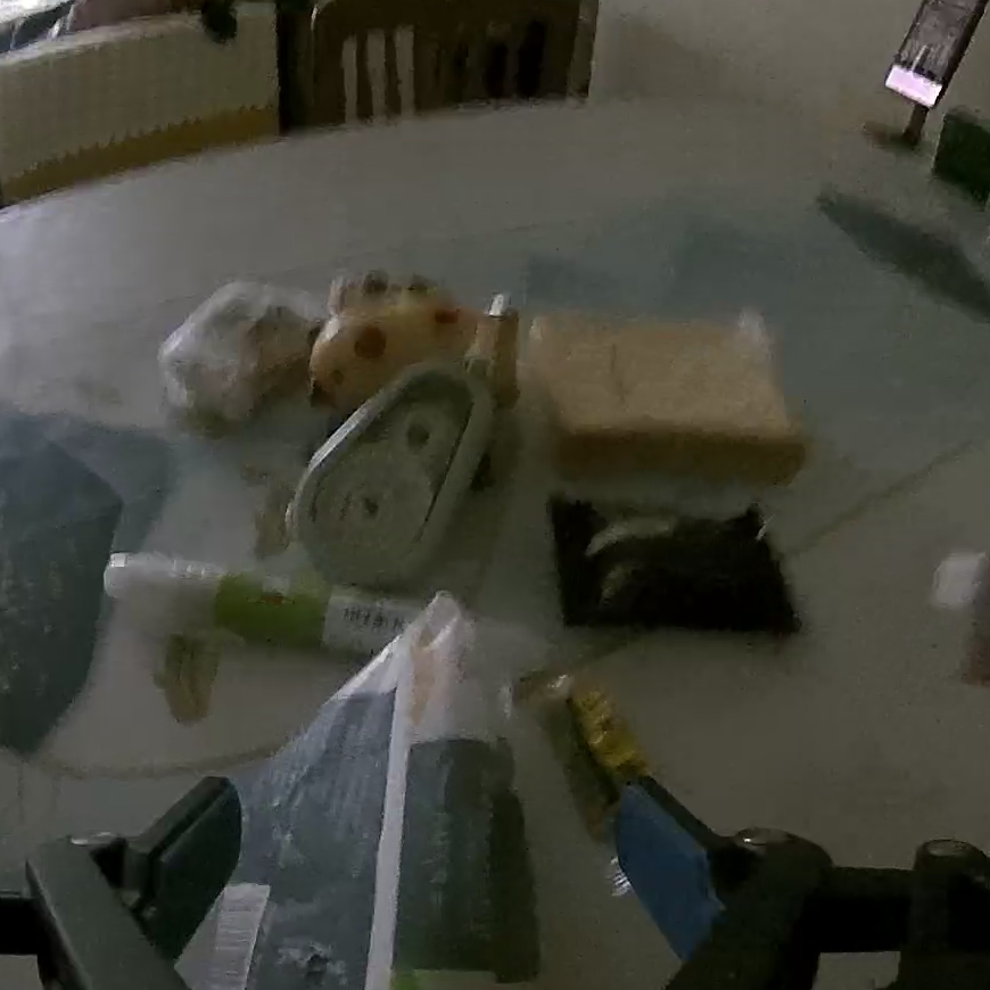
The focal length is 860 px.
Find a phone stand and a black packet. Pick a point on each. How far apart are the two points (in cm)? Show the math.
Phone stand: pixel (939, 49), depth ≈ 59.0 cm
Black packet: pixel (666, 571), depth ≈ 25.7 cm
Offset across the image ≈ 66.9 cm
Depth offset = 59.0 - 25.7 = 33.3 cm
Total distance = sqrt(offset across the image^2 + depth offset^2) = sqrt(66.9^2 + 33.3^2) = 74.7 cm
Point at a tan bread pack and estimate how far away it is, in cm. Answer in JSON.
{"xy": [666, 388], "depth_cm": 32.1}
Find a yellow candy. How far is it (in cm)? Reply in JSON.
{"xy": [593, 732], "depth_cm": 22.8}
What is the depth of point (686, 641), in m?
0.269
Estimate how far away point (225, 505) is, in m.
0.304
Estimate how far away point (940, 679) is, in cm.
26.1
